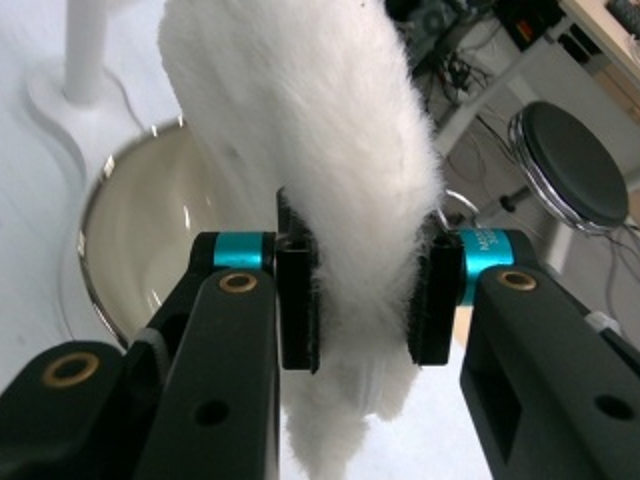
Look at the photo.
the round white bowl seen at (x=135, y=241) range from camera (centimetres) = 19.7
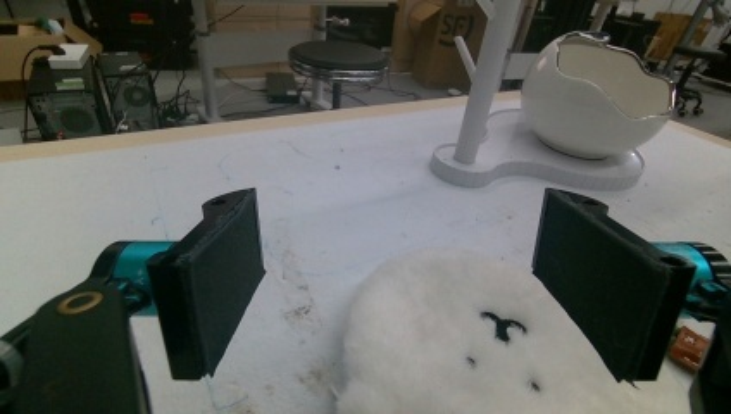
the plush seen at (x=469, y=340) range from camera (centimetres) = 19.3
